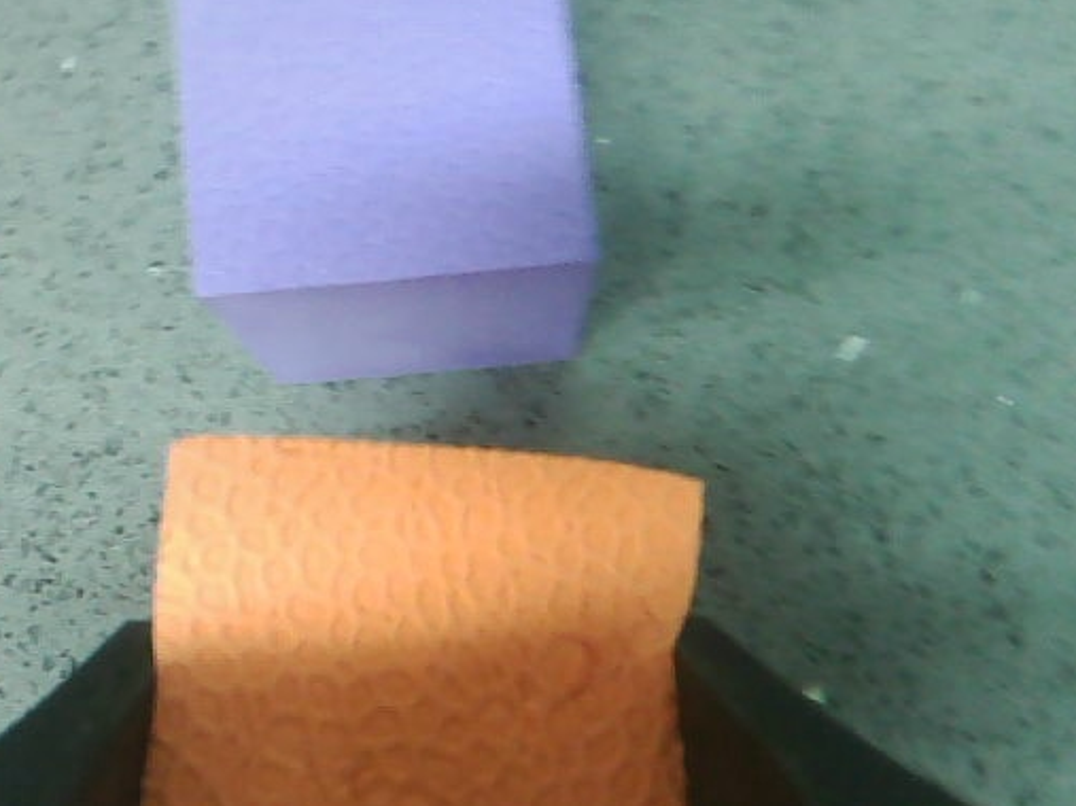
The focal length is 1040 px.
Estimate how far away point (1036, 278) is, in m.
0.20
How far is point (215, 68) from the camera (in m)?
0.16
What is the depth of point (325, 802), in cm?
10.2
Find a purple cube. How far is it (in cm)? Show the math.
Pixel: (391, 177)
Opposite edges: (188, 189), (586, 157)
Apparent size = √((586 - 188)² + (189 - 157)²) = 399 px
True size ≈ 6.0 cm
Depth = focal length · true size / apparent size = 1040 · 6.0 / 399 = 15.6 cm
